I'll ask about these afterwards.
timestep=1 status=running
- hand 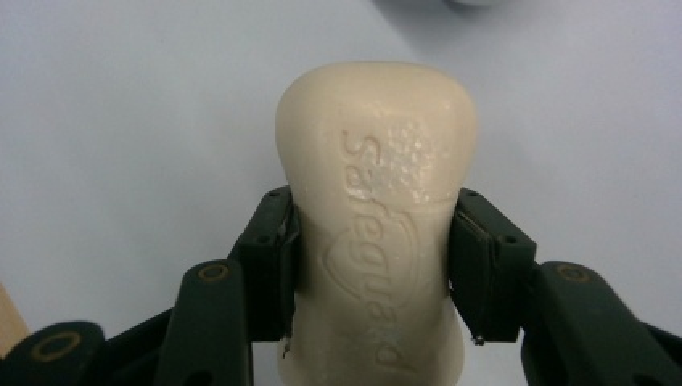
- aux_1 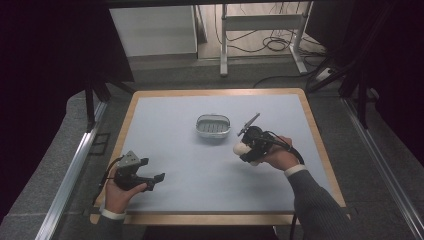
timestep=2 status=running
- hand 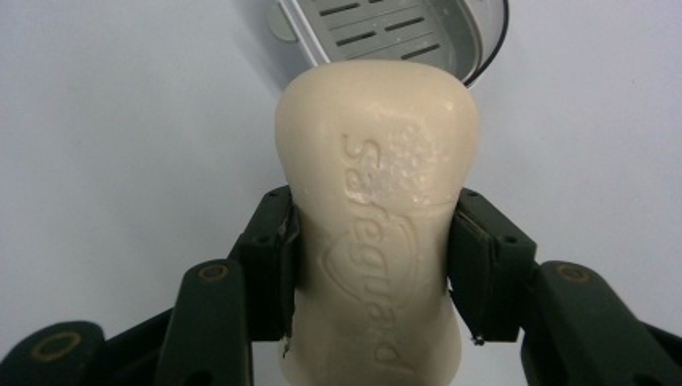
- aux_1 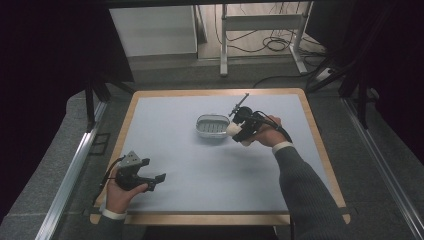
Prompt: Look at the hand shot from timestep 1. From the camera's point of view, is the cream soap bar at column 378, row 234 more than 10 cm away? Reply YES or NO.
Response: NO

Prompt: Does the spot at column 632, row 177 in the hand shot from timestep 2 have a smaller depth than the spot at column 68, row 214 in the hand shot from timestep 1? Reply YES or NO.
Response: NO

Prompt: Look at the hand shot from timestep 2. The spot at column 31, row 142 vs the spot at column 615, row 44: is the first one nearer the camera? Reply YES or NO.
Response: YES

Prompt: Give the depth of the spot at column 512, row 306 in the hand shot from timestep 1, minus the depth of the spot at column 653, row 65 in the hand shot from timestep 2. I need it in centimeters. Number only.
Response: -15

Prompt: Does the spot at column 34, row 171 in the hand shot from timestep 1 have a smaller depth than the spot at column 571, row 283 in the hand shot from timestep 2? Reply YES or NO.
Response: NO

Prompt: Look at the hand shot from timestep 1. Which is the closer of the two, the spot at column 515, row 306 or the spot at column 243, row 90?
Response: spot at column 515, row 306

